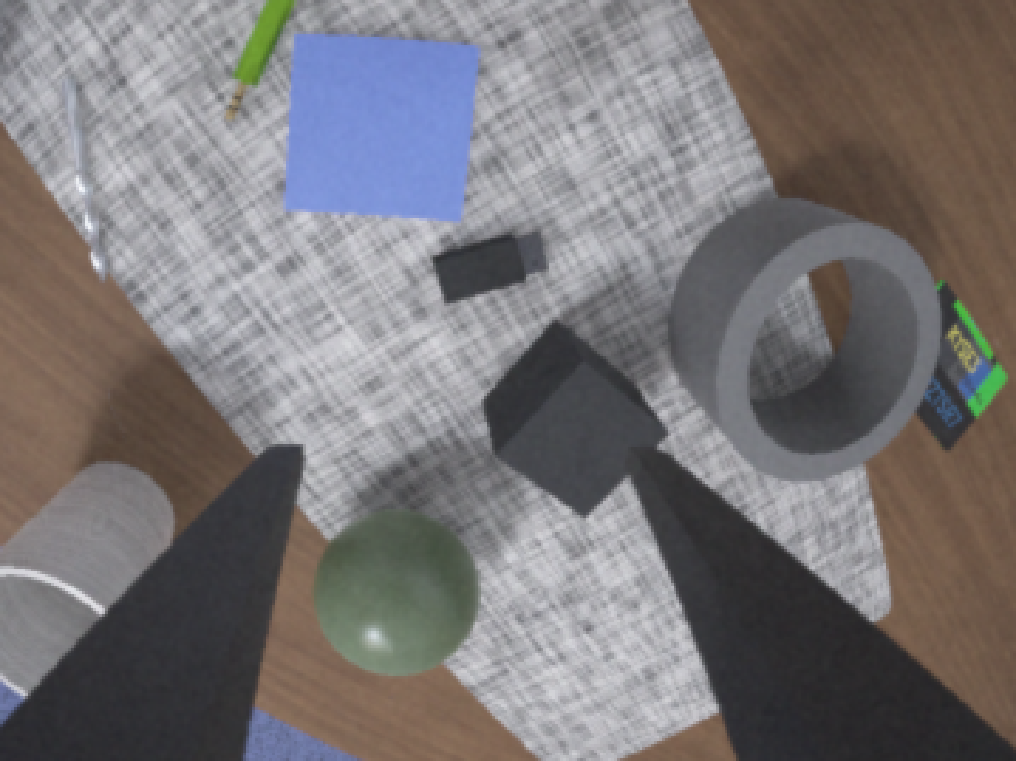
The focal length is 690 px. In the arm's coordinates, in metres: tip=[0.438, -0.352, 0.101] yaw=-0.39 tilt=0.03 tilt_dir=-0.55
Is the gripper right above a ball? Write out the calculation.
Ball: pixel (397, 592)
Spot straight below the gripper: (436, 276)
Gap right in the picture: about -0.015 m
Gap up in the picture: about -0.096 m
Picture right, in the arm's axes = (cos(yaw), sin(yaw)) = (cos(-0.39), sin(-0.39)) = (0.925, -0.380)
Picture up, in the arm's axes = (-sin(yaw), cos(yaw)) = (0.380, 0.925)
Move = gap right * picture right + gap up * picture up = -0.015 * (0.925, -0.380) + (-0.096) * (0.380, 0.925) = (-0.050, -0.083) m
Goal = tip + move = (0.438, -0.352) + (-0.050, -0.083) = (0.388, -0.435) m
Distance to move = sqrt((-0.050)^2 + (-0.083)^2) = 0.097 m
Lined up (within 0.02 m)? 0.097 >= 0.02, so no
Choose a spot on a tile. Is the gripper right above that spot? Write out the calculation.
Tile: pixel (380, 125)
Spot straight below the gripper: (436, 276)
Gap right in the picture: about -0.020 m
Gap up in the picture: about 0.054 m
Picture right, in the arm's axes = (cos(yaw), sin(yaw)) = (cos(-0.39), sin(-0.39)) = (0.925, -0.380)
Picture up, in the arm's axes = (-sin(yaw), cos(yaw)) = (0.380, 0.925)
Move = gap right * picture right + gap up * picture up = -0.020 * (0.925, -0.380) + 0.054 * (0.380, 0.925) = (0.002, 0.058) m
Goal = tip + move = (0.438, -0.352) + (0.002, 0.058) = (0.440, -0.294) m
Distance to move = sqrt(0.002^2 + 0.058^2) = 0.058 m
Lined up (within 0.02 m)? 0.058 >= 0.02, so no
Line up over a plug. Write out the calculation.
Plug: pixel (488, 264)
Spot straight below the gripper: (436, 276)
Gap right in the picture: about 0.018 m
Gap up in the picture: about 0.007 m
Picture right, in the arm's axes = (cos(yaw), sin(yaw)) = (cos(-0.39), sin(-0.39)) = (0.925, -0.380)
Picture up, in the arm's axes = (-sin(yaw), cos(yaw)) = (0.380, 0.925)
Move = gap right * picture right + gap up * picture up = 0.018 * (0.925, -0.380) + 0.007 * (0.380, 0.925) = (0.019, 0.000) m
Goal = tip + move = (0.438, -0.352) + (0.019, 0.000) = (0.457, -0.352) m
Distance to move = sqrt(0.019^2 + 0.000^2) = 0.019 m
Lined up before moving (within 0.02 m)? 0.019 < 0.02, so yes
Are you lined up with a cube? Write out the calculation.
Cube: pixel (570, 420)
Spot straight below the gripper: (436, 276)
Gap right in the picture: about 0.043 m
Gap up in the picture: about -0.036 m
Picture right, in the arm's axes = (cos(yaw), sin(yaw)) = (cos(-0.39), sin(-0.39)) = (0.925, -0.380)
Picture up, in the arm's axes = (-sin(yaw), cos(yaw)) = (0.380, 0.925)
Move = gap right * picture right + gap up * picture up = 0.043 * (0.925, -0.380) + (-0.036) * (0.380, 0.925) = (0.026, -0.050) m
Goal = tip + move = (0.438, -0.352) + (0.026, -0.050) = (0.464, -0.402) m
Distance to move = sqrt(0.026^2 + (-0.050)^2) = 0.056 m
Lined up (within 0.02 m)? 0.056 >= 0.02, so no
